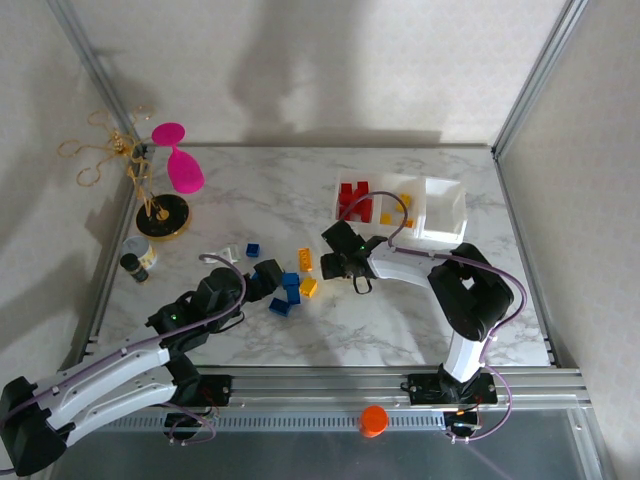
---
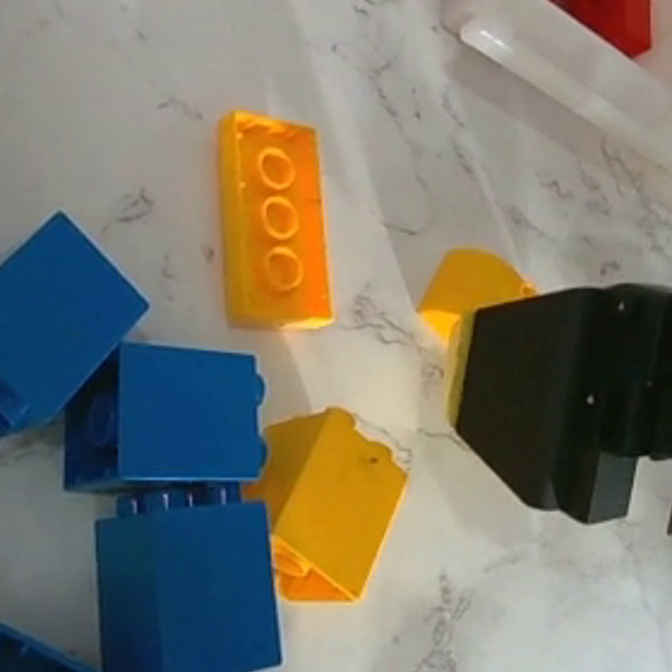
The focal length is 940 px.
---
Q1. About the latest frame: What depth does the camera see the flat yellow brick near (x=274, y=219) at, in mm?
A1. approx. 287 millimetres

